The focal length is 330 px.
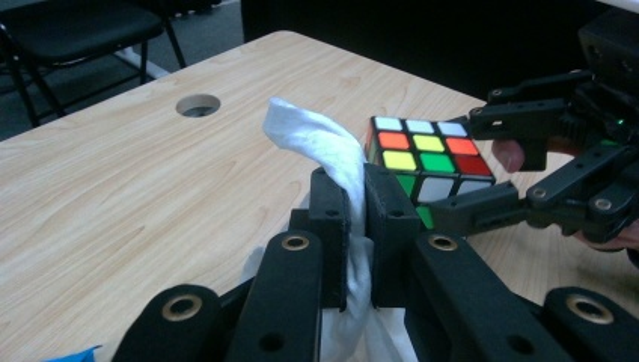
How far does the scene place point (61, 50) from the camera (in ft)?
2.668

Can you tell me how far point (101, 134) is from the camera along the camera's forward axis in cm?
32.6

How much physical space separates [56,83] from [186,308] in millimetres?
1756

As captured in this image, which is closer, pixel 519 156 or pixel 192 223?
pixel 519 156

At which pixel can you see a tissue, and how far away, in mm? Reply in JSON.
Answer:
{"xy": [321, 144], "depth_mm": 101}

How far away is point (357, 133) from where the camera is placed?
0.353 meters

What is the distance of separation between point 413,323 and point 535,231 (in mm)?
256

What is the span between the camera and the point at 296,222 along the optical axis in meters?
0.086

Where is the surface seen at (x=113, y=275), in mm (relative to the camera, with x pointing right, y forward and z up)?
(-140, 222, -65)

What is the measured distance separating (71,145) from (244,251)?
0.701 ft

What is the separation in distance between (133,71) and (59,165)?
1.407 meters

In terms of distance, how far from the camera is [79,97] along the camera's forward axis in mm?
1280

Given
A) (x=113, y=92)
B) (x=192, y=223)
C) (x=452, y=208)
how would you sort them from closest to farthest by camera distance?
1. (x=452, y=208)
2. (x=192, y=223)
3. (x=113, y=92)

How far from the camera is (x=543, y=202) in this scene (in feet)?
0.458

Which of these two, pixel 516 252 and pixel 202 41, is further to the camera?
pixel 202 41

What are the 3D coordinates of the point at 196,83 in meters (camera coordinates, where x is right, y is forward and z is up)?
(-0.151, 0.406, 0.121)

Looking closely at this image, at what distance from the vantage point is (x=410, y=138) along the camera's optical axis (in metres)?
0.176

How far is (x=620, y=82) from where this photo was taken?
14.8cm
